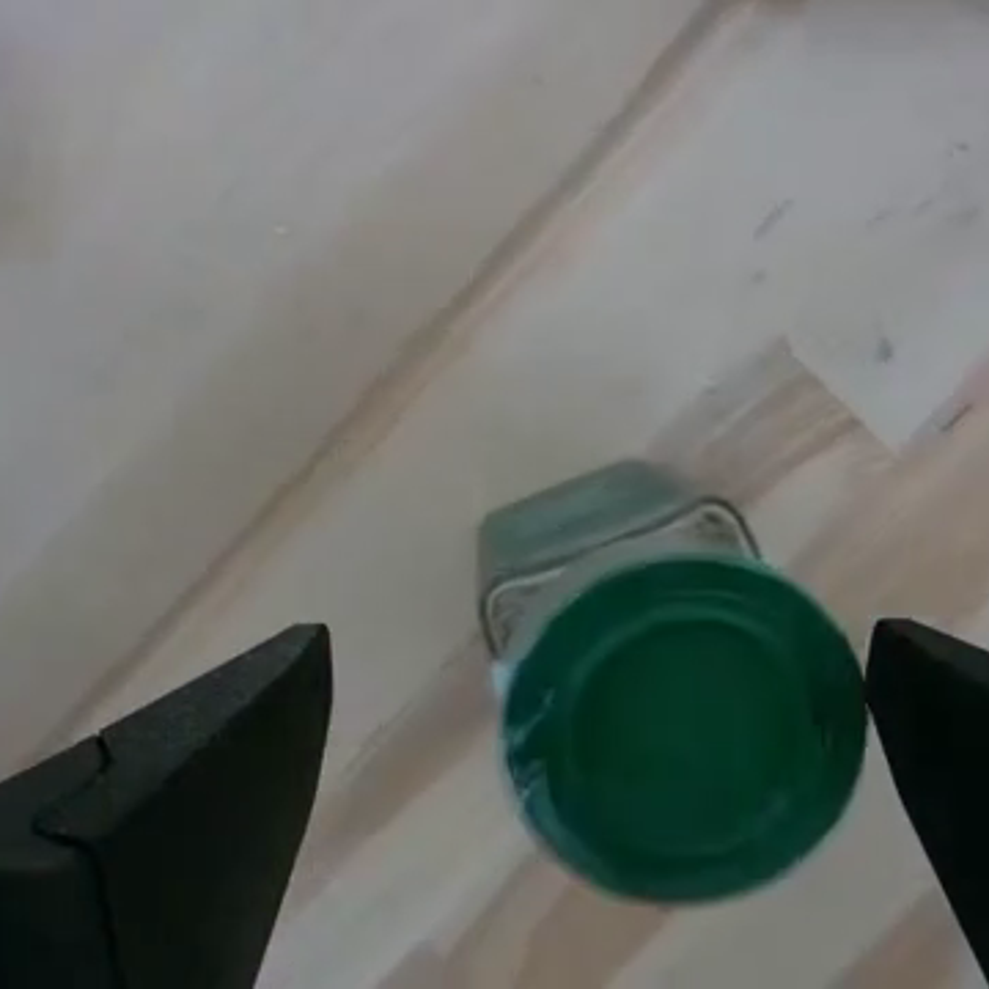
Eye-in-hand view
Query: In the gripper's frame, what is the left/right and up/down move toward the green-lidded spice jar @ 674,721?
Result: right 8 millimeters; down 4 millimeters
